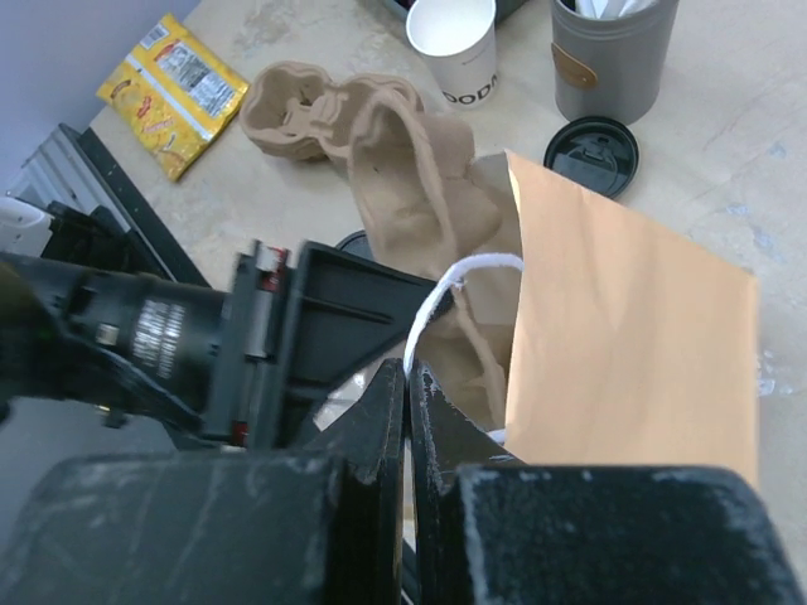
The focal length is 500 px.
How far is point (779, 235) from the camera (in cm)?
45.2
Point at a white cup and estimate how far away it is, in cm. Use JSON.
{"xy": [449, 32], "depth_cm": 49.9}
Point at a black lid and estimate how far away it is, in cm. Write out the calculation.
Pixel: (595, 150)
Opposite edges: (558, 132), (636, 171)
Span in pixels = sqrt((636 - 558)^2 + (171 - 132)^2) = 87 px
True span ≈ 8.9 cm
Distance = focal length * true span / span in pixels = 500 * 8.9 / 87 = 51.1 cm
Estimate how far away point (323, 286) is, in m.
0.221
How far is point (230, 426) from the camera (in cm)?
18.8
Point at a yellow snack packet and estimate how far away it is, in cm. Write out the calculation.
Pixel: (172, 88)
Opposite edges: (136, 135), (211, 52)
Span in pixels = sqrt((211 - 136)^2 + (135 - 52)^2) = 112 px
True span ≈ 16.1 cm
Distance = focal length * true span / span in pixels = 500 * 16.1 / 112 = 71.9 cm
